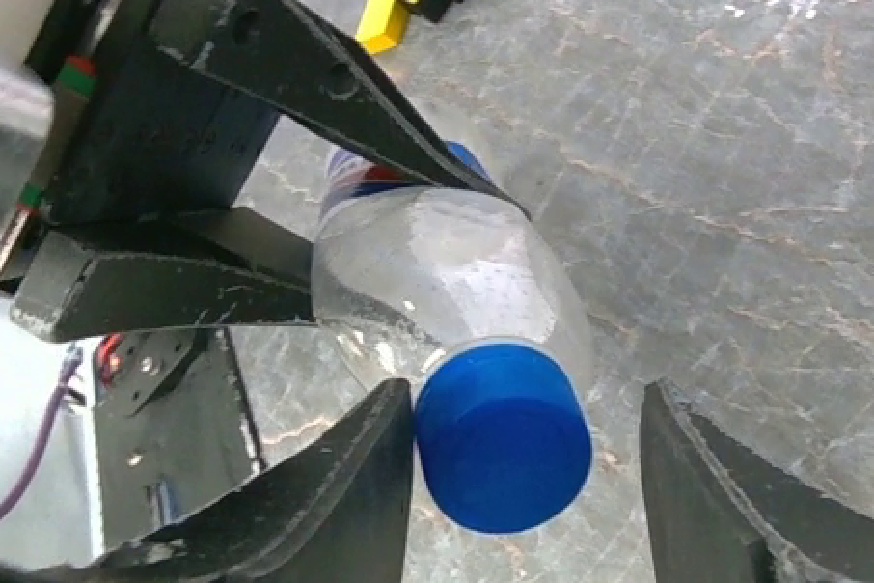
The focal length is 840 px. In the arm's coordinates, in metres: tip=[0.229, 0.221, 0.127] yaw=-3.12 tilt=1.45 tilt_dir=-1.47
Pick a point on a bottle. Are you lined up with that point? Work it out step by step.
Bottle: at (446, 304)
Going straight down, the gripper lands at: (774, 535)
Offset right in the picture ≈ -0.018 m
Offset up in the picture ≈ 0.022 m
Picture right, in the arm's axes = (cos(yaw), sin(yaw)) = (cos(-3.12), sin(-3.12)) = (-1.000, -0.022)
Picture up, in the arm's axes = (-sin(yaw), cos(yaw)) = (0.022, -1.000)
Move = offset right × picture right + offset up × picture up = -0.018 × (-1.000, -0.022) + 0.022 × (0.022, -1.000) = (0.018, -0.022) m
New position = tip + move = (0.229, 0.221) + (0.018, -0.022) = (0.247, 0.199) m
Distance to move = √(0.018² + (-0.022)²) = 0.028 m
Lined up (within 0.02 m)? 0.028 ≥ 0.02, so no
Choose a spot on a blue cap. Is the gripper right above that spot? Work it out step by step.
Blue cap: at (502, 435)
Going straight down, the gripper lands at: (774, 535)
Offset right in the picture ≈ 0.003 m
Offset up in the picture ≈ -0.012 m (measured in the arm's xy plane; from this camera angle, the point appears above the landing spot)
Picture right, in the arm's axes = (cos(yaw), sin(yaw)) = (cos(-3.12), sin(-3.12)) = (-1.000, -0.022)
Picture up, in the arm's axes = (-sin(yaw), cos(yaw)) = (0.022, -1.000)
Move = offset right × picture right + offset up × picture up = 0.003 × (-1.000, -0.022) + (-0.012) × (0.022, -1.000) = (-0.003, 0.012) m
New position = tip + move = (0.229, 0.221) + (-0.003, 0.012) = (0.226, 0.233) m
Distance to move = √((-0.003)² + 0.012²) = 0.012 m
Lined up (within 0.02 m)? 0.012 < 0.02, so yes
